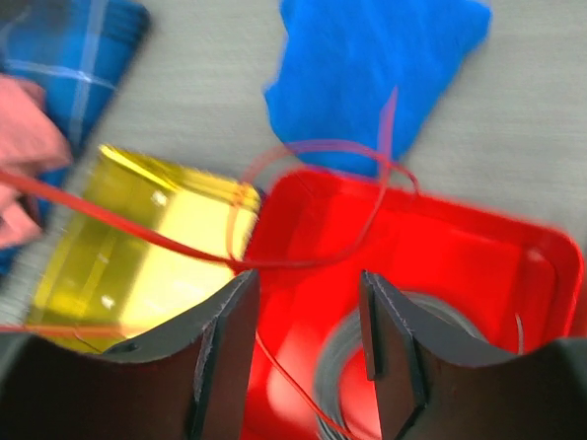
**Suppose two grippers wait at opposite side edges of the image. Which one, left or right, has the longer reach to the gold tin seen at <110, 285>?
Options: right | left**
right

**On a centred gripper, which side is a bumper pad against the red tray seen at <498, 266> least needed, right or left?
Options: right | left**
left

